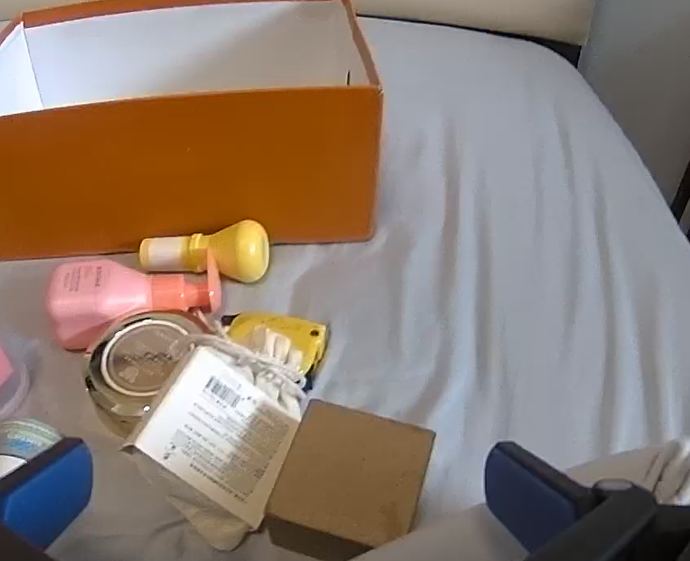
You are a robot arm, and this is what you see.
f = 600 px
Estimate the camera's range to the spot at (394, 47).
689 millimeters
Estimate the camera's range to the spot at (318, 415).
278 millimeters
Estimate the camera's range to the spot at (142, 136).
342 millimeters
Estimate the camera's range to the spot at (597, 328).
380 millimeters
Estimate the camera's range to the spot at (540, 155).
529 millimeters
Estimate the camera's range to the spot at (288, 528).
247 millimeters
